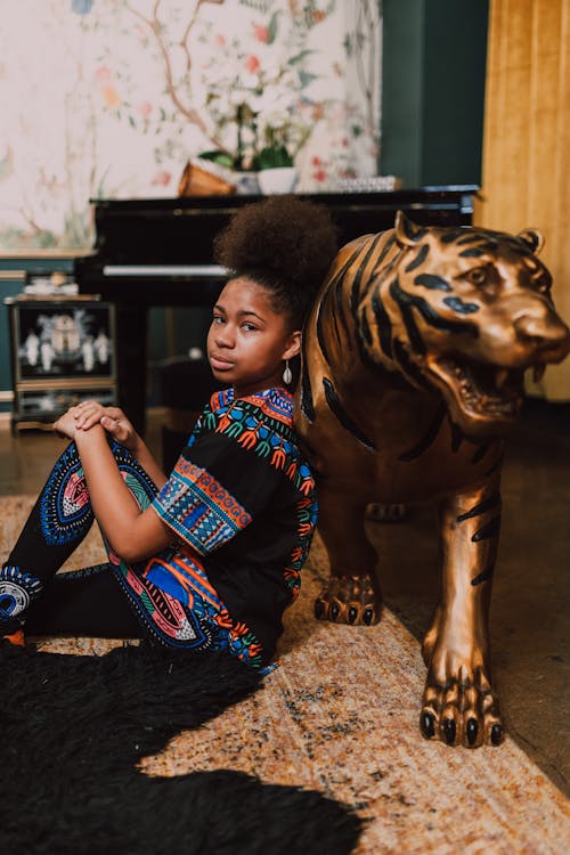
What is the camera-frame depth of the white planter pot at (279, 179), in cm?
344.3
